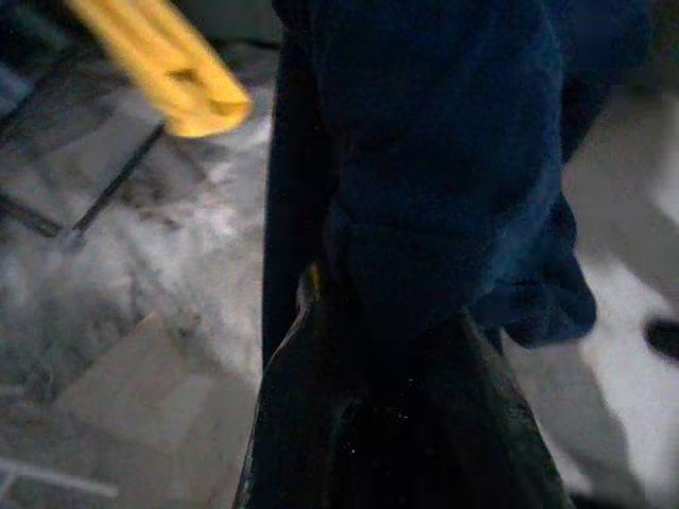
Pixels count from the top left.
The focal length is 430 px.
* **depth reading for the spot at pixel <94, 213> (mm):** 1142
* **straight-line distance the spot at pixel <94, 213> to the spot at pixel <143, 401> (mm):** 547
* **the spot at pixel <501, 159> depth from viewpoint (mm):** 61
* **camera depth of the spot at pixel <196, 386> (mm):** 864
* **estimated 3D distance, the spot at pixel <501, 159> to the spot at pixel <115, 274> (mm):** 1161
